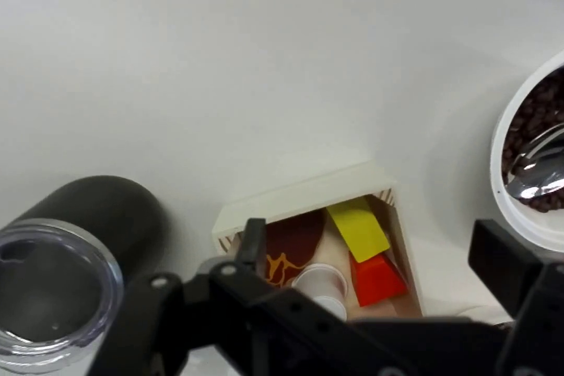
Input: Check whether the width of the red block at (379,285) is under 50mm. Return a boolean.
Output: True
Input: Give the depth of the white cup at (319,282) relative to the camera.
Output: 309mm.
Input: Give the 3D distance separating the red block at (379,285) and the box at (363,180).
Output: 85mm.
